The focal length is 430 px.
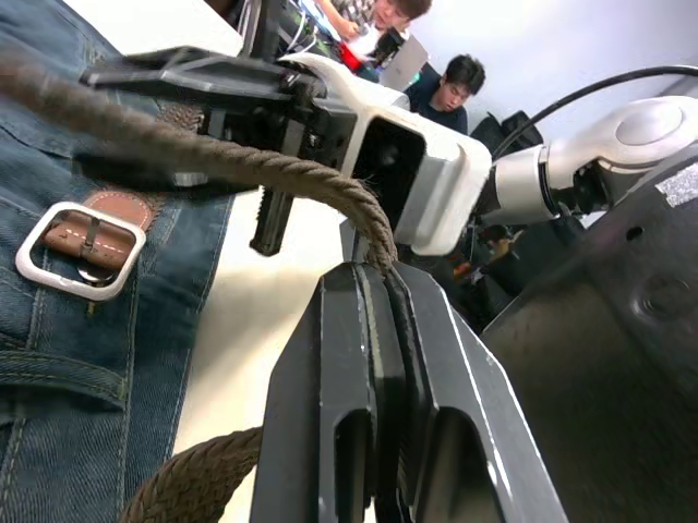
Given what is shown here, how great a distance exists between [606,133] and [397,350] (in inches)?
12.30

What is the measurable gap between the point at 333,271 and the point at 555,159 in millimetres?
301

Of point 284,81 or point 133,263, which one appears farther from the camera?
point 133,263

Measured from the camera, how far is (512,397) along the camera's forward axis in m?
0.061

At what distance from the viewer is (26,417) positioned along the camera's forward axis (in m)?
0.150

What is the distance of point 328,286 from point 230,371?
186 millimetres

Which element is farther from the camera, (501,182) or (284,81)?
(501,182)

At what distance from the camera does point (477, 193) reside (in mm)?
146

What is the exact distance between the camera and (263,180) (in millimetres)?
85

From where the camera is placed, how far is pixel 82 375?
17.0 centimetres

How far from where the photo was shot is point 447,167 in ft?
0.443

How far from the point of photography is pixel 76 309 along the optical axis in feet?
0.608

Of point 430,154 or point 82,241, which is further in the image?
point 82,241

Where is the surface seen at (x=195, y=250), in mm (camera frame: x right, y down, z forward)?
(-92, -7, 261)

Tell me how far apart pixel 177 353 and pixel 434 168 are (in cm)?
15.7

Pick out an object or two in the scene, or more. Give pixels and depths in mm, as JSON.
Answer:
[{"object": "buckle", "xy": [80, 247], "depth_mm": 200}]

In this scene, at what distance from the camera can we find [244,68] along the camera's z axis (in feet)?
0.430

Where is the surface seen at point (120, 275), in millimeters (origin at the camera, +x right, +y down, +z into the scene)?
(-111, 7, 209)
